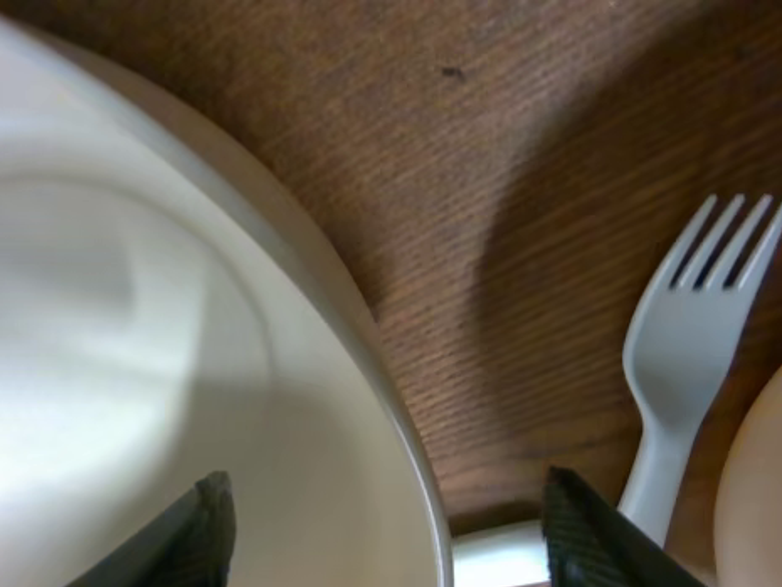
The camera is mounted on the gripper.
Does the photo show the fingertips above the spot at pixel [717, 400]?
No.
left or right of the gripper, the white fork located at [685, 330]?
Right, judging by the image.
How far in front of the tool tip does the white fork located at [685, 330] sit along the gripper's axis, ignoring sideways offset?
Around 4.2 centimeters forward.
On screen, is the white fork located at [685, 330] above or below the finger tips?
In the picture, the white fork located at [685, 330] is above the finger tips.
